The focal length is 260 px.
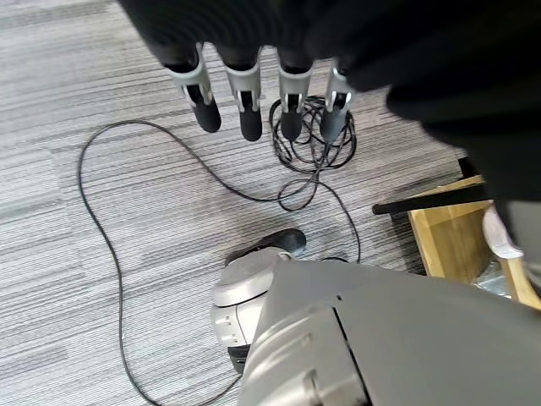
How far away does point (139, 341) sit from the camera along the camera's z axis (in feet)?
1.823

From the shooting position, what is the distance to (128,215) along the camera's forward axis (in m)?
0.569

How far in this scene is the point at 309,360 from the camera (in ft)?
0.306

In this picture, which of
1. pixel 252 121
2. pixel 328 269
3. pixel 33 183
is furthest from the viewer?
pixel 33 183

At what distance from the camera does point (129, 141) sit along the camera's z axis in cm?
58.1

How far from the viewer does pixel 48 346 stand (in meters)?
0.525

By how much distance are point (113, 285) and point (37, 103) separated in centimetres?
41.5

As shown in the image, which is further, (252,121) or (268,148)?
(268,148)

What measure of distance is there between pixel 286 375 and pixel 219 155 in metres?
0.577

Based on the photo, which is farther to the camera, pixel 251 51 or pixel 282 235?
pixel 282 235

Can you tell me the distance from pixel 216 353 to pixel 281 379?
0.564 metres

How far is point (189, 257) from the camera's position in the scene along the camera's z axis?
0.586m

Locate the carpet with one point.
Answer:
(102,220)

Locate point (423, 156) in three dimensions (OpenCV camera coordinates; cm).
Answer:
(39.7, -16.6, 71.9)

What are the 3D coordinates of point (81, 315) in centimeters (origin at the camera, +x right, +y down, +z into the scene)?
(-39.7, 19.8, 54.0)

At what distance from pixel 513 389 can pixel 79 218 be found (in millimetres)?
677

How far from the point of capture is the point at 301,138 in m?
0.656

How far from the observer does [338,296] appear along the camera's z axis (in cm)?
12.5
